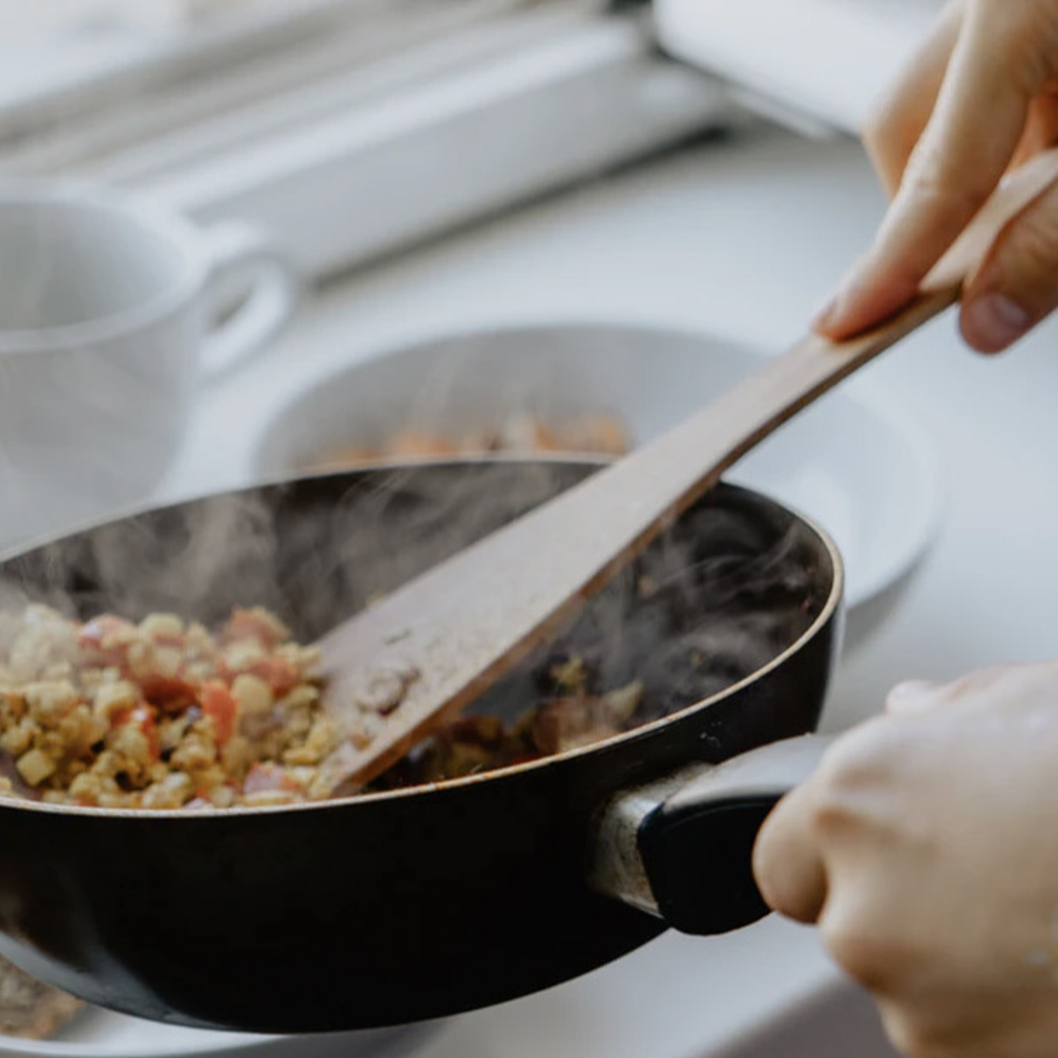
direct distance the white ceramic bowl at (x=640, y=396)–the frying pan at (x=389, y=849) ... 35.2 cm
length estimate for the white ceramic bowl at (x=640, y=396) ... 19.4 cm
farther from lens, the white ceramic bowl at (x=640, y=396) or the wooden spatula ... the white ceramic bowl
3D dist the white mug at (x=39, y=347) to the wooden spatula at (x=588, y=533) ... 19.0 cm
